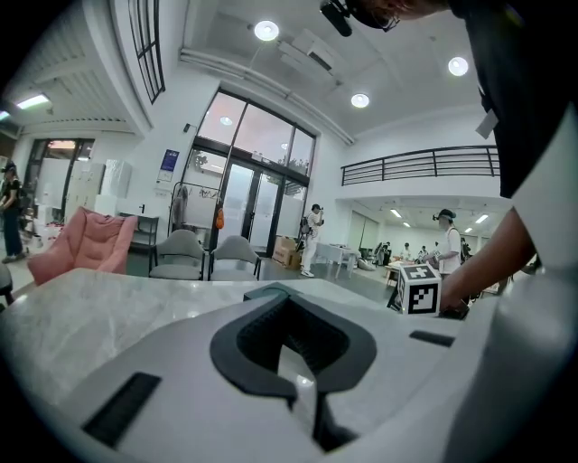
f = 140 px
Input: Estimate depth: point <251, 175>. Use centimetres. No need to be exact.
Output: 343 centimetres.
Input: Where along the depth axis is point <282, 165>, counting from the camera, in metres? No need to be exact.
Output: 3.82 metres.
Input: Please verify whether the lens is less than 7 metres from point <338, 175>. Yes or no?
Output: Yes.
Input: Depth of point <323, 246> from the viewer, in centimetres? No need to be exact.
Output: 380 centimetres.
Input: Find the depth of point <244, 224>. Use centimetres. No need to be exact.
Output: 352 centimetres.
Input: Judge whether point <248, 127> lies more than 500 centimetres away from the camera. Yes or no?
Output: No.
